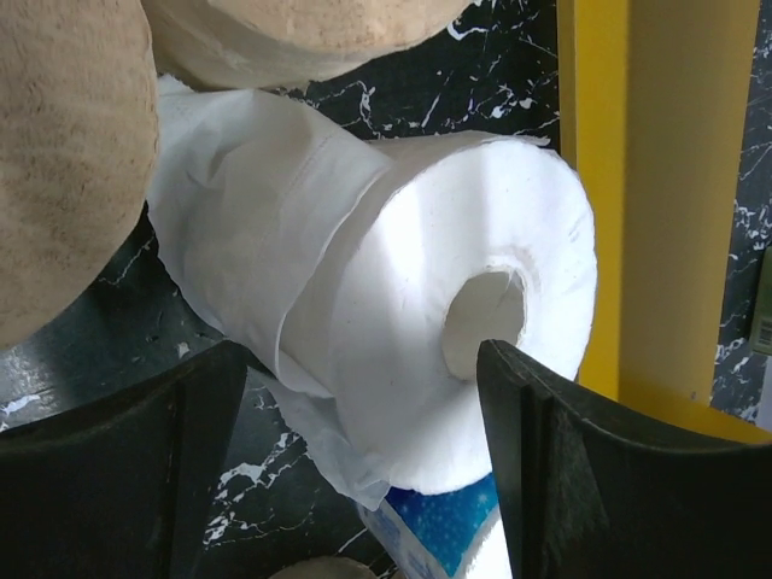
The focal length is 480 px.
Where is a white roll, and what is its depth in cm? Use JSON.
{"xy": [360, 262], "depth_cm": 11.4}
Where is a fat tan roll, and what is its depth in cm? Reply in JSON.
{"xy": [79, 129], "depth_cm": 7.4}
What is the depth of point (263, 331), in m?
0.12
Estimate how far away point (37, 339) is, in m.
0.17
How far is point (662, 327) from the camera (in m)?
0.38
